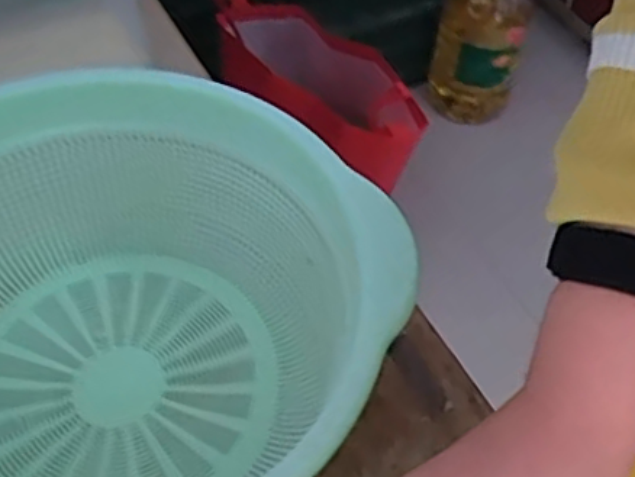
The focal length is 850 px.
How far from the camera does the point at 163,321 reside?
53.1 cm

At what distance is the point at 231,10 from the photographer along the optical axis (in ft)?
4.33

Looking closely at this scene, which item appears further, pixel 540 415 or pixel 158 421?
pixel 158 421

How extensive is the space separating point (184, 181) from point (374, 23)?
1.11m

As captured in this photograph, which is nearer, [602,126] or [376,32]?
[602,126]

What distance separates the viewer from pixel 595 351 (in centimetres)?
30.1

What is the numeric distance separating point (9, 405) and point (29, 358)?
3.4 cm

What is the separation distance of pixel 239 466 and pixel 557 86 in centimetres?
130.4

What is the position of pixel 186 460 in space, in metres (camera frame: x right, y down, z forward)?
(-0.072, 0.123, 0.481)

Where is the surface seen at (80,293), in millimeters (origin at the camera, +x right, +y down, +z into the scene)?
(-149, 34, 545)

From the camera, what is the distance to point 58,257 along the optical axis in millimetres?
543

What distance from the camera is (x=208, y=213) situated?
21.07 inches

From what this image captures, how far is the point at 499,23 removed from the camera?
147.8 cm

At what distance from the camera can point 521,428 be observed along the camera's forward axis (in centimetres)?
31.1

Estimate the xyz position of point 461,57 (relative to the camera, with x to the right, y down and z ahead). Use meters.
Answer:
(0.265, -0.332, 1.549)

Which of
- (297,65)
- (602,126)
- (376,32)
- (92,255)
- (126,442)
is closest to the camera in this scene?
(602,126)

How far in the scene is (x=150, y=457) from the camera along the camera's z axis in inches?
18.95

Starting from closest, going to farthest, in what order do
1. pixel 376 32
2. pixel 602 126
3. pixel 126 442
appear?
pixel 602 126, pixel 126 442, pixel 376 32

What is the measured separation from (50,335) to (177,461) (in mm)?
117

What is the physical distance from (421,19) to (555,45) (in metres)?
0.26

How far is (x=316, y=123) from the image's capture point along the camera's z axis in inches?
46.50

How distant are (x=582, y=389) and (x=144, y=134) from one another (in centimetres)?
31.7

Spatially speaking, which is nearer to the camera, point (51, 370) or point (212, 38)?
point (51, 370)
